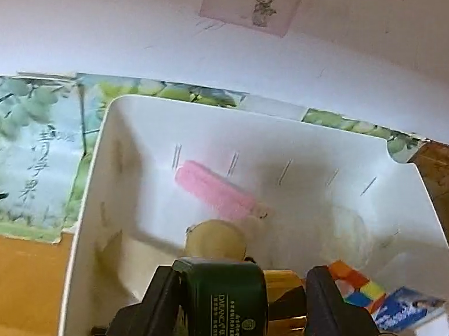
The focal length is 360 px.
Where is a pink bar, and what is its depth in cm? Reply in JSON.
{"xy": [215, 185], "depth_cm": 34.7}
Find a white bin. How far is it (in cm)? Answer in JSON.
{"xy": [88, 203], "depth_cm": 22.8}
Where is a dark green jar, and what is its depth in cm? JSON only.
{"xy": [221, 312], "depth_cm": 9.9}
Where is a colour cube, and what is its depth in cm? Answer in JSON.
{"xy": [355, 287], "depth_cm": 26.5}
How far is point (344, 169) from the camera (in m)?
0.388
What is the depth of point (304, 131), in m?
0.341
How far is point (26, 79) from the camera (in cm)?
26.6
